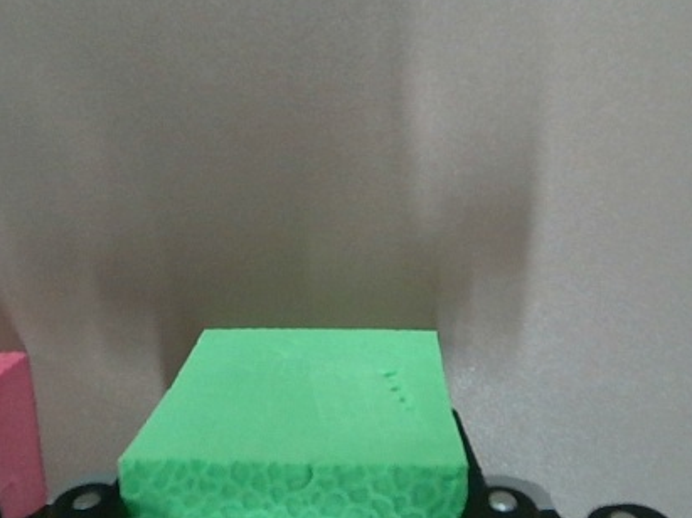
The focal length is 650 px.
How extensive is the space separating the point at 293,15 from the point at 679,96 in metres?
0.092

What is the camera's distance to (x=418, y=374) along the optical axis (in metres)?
0.138

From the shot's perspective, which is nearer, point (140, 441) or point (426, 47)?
point (140, 441)

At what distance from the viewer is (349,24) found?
147 mm

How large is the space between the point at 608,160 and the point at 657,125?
0.045 feet

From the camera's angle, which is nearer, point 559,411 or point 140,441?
point 140,441

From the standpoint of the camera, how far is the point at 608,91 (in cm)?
14.9

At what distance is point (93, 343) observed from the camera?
0.170m

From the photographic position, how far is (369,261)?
16.2 centimetres

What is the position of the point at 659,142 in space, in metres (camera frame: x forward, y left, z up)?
(0.152, -0.074, 0.028)

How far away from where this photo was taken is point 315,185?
157 mm

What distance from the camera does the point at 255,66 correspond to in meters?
0.150

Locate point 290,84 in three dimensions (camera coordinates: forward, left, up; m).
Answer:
(0.151, 0.013, 0.041)

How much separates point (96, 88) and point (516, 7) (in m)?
0.100

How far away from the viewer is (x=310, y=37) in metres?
0.148

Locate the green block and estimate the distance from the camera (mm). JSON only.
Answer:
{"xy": [293, 481], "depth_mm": 107}

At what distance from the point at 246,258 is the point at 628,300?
0.096 m
